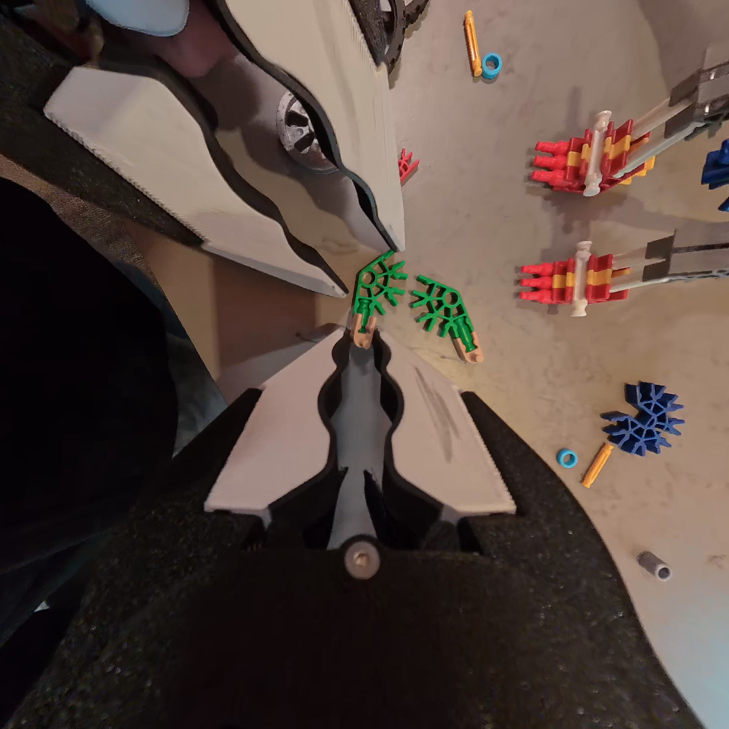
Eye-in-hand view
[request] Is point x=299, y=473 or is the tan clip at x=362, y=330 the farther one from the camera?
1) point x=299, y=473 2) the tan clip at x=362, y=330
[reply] 2
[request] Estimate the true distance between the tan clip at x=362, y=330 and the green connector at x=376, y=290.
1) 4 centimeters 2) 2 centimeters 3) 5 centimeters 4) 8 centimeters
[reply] 2
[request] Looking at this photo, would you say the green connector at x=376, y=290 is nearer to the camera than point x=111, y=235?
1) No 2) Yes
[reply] 2
